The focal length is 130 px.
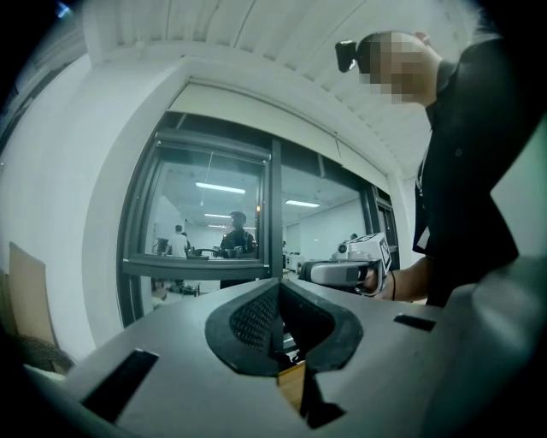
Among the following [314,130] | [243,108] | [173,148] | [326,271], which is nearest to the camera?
[326,271]

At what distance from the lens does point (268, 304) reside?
86mm

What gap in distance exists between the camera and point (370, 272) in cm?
17.7

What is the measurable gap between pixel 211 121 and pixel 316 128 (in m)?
1.162

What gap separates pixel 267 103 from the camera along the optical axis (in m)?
1.063

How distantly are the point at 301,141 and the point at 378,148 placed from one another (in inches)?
66.11

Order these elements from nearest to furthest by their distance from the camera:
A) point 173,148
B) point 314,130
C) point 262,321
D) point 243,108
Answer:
point 262,321, point 173,148, point 243,108, point 314,130

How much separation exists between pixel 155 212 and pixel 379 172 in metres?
3.289

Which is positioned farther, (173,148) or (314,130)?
(314,130)

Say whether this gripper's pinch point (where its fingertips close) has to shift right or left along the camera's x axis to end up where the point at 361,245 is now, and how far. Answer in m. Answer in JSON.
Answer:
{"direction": "right", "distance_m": 0.145}

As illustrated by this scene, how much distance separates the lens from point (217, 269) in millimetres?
660

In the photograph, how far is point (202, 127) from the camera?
813mm

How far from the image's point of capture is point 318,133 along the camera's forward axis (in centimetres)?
130.7

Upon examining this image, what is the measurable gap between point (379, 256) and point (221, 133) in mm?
1189

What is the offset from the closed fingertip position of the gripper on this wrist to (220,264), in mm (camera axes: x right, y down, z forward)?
(-321, 210, 561)

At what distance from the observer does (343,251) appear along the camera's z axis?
0.233 metres

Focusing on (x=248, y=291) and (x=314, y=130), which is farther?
(x=314, y=130)

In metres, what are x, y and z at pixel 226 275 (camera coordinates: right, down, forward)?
(-0.281, 0.324, 0.672)

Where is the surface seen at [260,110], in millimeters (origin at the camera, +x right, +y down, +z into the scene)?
(-143, -1004, 996)

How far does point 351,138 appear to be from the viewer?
151.8 cm

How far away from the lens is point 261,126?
954 millimetres

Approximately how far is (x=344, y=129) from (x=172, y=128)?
1896 millimetres

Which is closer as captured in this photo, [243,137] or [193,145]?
[193,145]

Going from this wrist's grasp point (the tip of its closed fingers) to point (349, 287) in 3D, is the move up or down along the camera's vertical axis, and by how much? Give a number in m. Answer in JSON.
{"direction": "down", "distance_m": 0.045}

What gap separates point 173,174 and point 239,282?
929mm

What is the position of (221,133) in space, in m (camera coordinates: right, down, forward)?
(-0.429, -0.673, 0.879)

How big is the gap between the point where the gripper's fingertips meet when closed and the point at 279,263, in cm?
72.4
